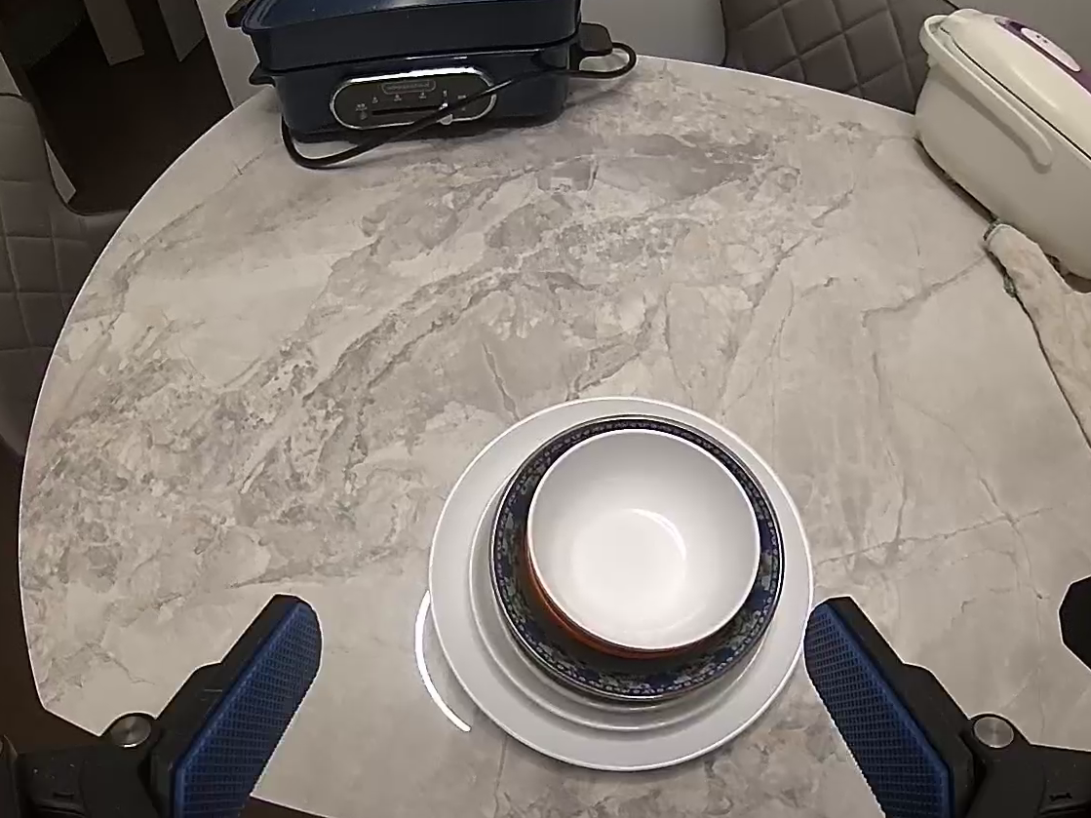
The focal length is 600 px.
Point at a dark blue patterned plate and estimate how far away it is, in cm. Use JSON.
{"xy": [583, 668], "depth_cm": 27.2}
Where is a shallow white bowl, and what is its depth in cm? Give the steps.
Position in the image: (642, 536)
Endpoints: (560, 457), (726, 623)
Size in the image = √((726 − 560)² + (623 − 457)²) = 235 px
Actual size ≈ 11.1 cm
Depth = focal length × actual size / size in the image = 600 × 11.1 / 235 = 28.3 cm
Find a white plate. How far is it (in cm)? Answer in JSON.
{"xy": [578, 743], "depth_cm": 28.8}
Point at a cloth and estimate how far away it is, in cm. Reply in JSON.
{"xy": [1066, 307], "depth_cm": 45.8}
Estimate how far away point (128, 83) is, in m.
1.933
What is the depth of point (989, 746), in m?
0.062
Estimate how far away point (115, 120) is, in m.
1.778
